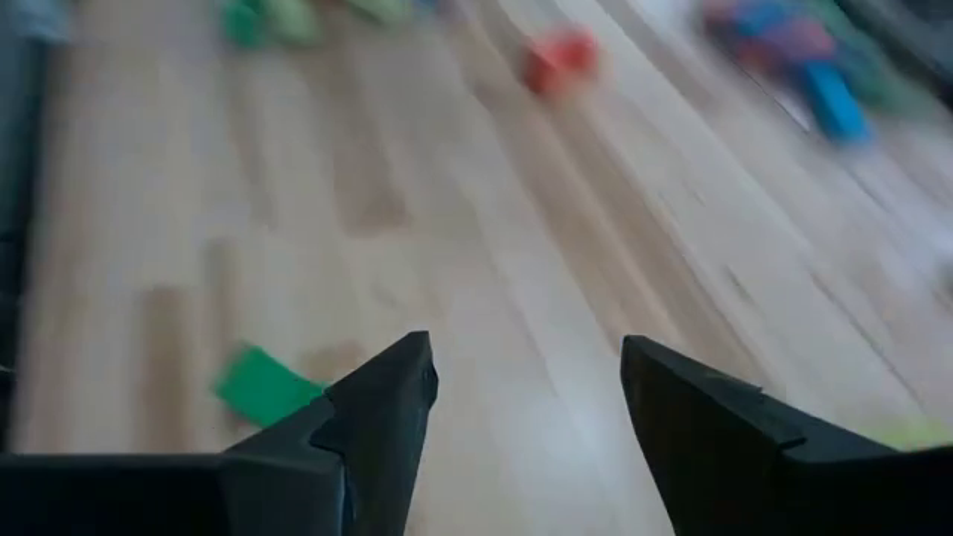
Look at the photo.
**Along the approach vector, what's the offset from the TCP to the green block at (259, 387), in cm?**
Looks like 12.5 centimeters.

**Compute the x-y correction (end-effector frame, no approach) needed to point the gripper at the green block at (259, 387). Measure in cm.**
Move the gripper 13.4 centimeters left and 9.7 centimeters down.

